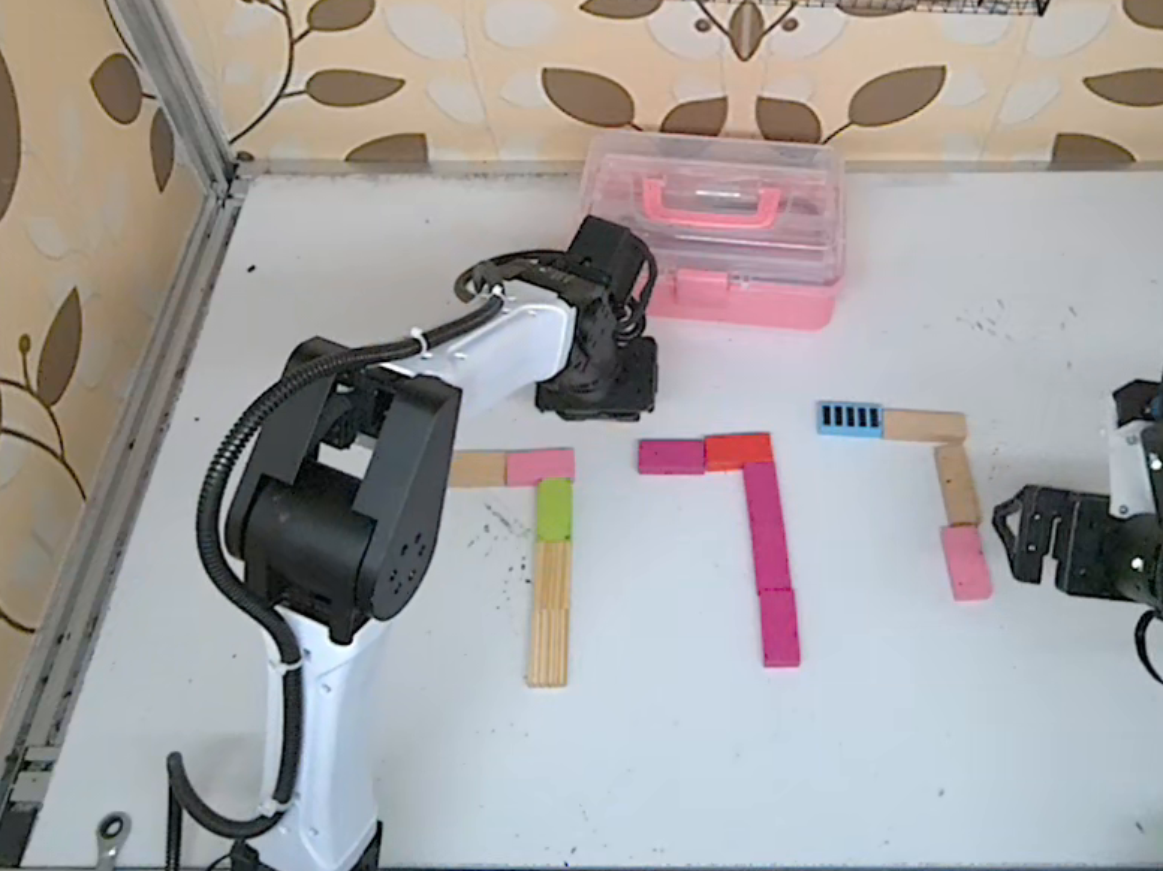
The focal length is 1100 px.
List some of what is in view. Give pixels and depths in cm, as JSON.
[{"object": "wooden block horizontal", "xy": [945, 425], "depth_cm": 101.5}, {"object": "magenta block", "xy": [782, 636], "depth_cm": 89.0}, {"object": "red block", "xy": [722, 451], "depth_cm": 99.1}, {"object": "magenta block", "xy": [765, 505], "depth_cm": 97.1}, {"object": "wooden dotted block", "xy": [961, 482], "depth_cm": 98.1}, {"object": "magenta block", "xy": [770, 558], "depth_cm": 92.9}]
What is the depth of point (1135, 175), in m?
1.252
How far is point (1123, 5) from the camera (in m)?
1.099
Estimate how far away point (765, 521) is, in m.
0.954
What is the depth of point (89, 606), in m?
0.936
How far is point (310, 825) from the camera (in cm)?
62.7
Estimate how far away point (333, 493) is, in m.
0.555
